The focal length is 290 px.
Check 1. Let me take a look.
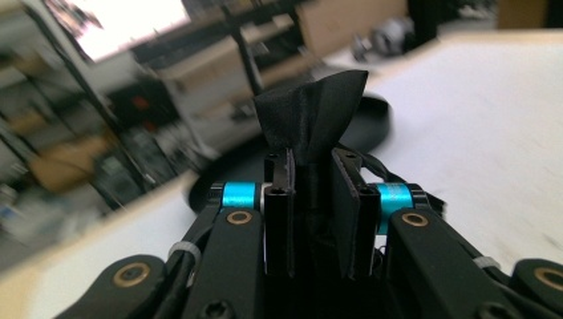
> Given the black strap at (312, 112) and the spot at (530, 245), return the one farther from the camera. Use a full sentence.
Seen from the camera, of the black strap at (312, 112) and the spot at (530, 245) the further one is the spot at (530, 245).
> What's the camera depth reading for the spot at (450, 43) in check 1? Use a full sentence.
From where the picture was taken, the spot at (450, 43) in check 1 is about 594 mm away.
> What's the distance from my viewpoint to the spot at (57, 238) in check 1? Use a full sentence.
The spot at (57, 238) in check 1 appears at a camera distance of 1722 mm.
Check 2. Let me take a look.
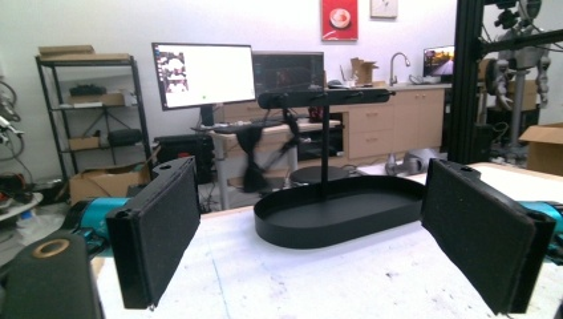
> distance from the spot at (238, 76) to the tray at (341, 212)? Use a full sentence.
The direct distance between the spot at (238, 76) and the tray at (341, 212) works out to 1538 mm.
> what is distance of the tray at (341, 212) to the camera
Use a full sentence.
The tray at (341, 212) sits 479 mm from the camera.
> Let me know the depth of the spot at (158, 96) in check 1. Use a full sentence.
Measured from the camera, the spot at (158, 96) in check 1 is 2465 mm away.
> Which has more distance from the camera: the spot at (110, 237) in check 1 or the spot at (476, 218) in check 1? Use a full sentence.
Of the spot at (476, 218) in check 1 and the spot at (110, 237) in check 1, the one with the larger depth is the spot at (110, 237) in check 1.
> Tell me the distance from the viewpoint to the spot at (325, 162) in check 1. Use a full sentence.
Relative to the camera, the spot at (325, 162) in check 1 sits at a depth of 107 mm.
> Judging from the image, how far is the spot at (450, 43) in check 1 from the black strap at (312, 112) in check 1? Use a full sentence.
distance from the spot at (450, 43) in check 1 to the black strap at (312, 112) in check 1 is roughly 636 mm
